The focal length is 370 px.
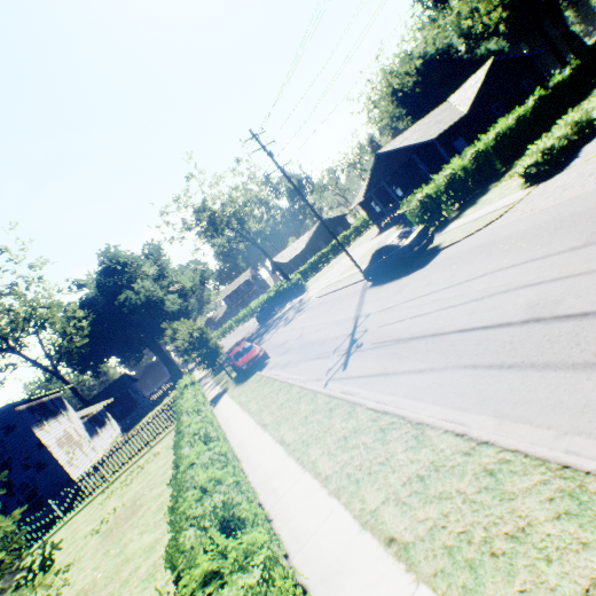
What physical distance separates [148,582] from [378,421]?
674 cm

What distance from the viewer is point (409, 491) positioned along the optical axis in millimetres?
5561

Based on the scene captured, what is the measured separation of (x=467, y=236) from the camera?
15.4 m

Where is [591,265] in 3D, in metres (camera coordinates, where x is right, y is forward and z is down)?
(5.85, 7.39, -0.67)

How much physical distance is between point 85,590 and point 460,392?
12374 mm

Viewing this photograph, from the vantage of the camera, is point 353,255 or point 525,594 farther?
point 353,255

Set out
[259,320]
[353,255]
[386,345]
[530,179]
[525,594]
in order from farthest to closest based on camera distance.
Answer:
[259,320] → [353,255] → [530,179] → [386,345] → [525,594]

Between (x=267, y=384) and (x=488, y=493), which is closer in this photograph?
(x=488, y=493)

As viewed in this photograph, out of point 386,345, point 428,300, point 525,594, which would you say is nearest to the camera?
point 525,594

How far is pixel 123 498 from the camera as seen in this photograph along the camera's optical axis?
1814 centimetres

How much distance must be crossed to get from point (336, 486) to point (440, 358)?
361cm

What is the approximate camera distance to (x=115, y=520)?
15636mm

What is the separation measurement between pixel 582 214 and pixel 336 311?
13145 millimetres

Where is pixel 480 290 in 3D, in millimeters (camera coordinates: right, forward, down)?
(4926, 9992, -231)

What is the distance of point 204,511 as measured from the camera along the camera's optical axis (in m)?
4.98

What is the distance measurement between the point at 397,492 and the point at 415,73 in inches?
2640

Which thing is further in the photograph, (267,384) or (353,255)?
(353,255)

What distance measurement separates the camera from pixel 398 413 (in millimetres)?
7516

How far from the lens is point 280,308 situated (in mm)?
47492

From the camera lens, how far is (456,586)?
4.01 meters

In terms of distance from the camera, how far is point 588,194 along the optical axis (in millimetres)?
10433

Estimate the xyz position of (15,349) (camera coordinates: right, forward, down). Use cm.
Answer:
(-3357, 4341, 595)

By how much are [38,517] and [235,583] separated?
89.6 ft
